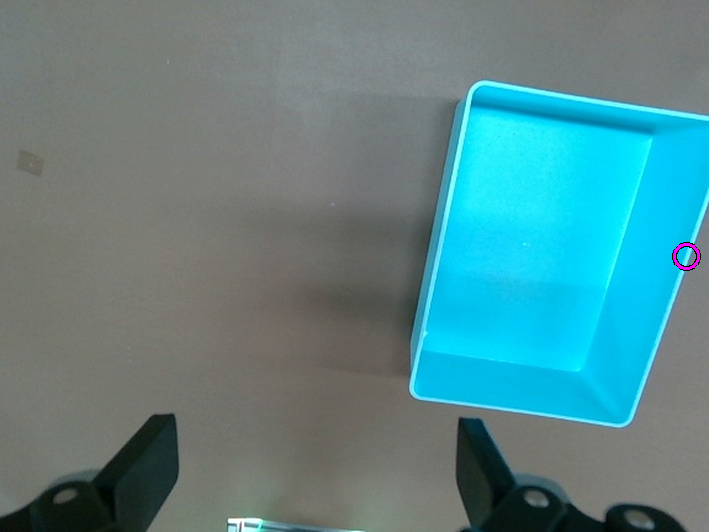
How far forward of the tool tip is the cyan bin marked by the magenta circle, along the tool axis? 28.6 cm
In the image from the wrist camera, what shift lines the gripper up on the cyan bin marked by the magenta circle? 32.9 cm right, then 2.7 cm up
